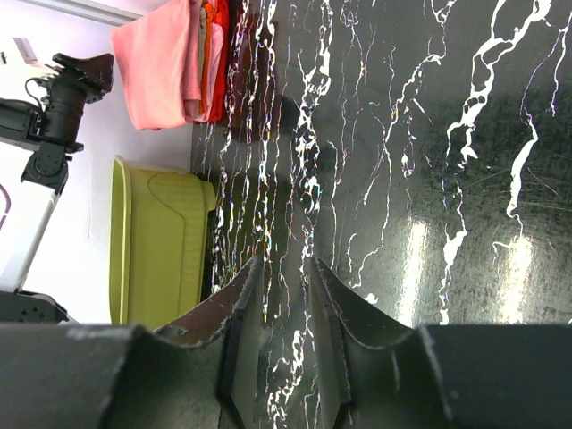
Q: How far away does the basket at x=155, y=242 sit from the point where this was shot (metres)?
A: Around 0.630 metres.
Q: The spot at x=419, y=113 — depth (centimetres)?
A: About 28.3 centimetres from the camera.
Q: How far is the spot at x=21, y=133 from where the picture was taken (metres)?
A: I'd say 0.556 metres.
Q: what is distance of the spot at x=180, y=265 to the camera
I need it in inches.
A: 26.5 inches, roughly.
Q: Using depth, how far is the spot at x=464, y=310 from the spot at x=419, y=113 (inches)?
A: Best guess: 6.2 inches.
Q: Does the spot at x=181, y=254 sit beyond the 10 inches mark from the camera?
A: Yes
